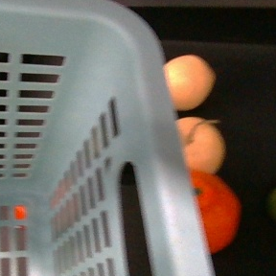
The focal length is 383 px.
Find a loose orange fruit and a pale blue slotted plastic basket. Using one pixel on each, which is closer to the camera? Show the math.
Loose orange fruit: at (214, 211), depth ~ 39.5 cm
Pale blue slotted plastic basket: at (170, 182), depth ~ 16.9 cm
Depths: 16.9 < 39.5
Closer to the camera: pale blue slotted plastic basket
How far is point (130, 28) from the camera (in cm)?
19.9
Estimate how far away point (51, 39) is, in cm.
20.2
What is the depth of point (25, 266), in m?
0.32
